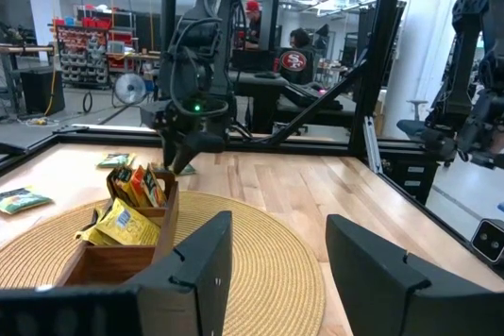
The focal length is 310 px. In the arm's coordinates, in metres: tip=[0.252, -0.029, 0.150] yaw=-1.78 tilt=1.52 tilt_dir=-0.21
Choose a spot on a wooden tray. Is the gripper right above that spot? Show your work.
Wooden tray: at (103, 264)
Where the gripper would land: below the picture
Gap right in the picture ≈ -0.142 m
Gap up in the picture ≈ 0.132 m
Picture right, in the arm's axes = (cos(yaw), sin(yaw)) = (cos(-1.78), sin(-1.78)) = (-0.208, -0.978)
Picture up, in the arm's axes = (-sin(yaw), cos(yaw)) = (0.978, -0.208)
Move = gap right * picture right + gap up * picture up = -0.142 * (-0.208, -0.978) + 0.132 * (0.978, -0.208) = (0.159, 0.111) m
New position = tip + move = (0.252, -0.029) + (0.159, 0.111) = (0.411, 0.082) m
Distance to move = sqrt(0.159^2 + 0.111^2) = 0.194 m
Lined up (within 0.02 m)? 0.194 >= 0.02, so no
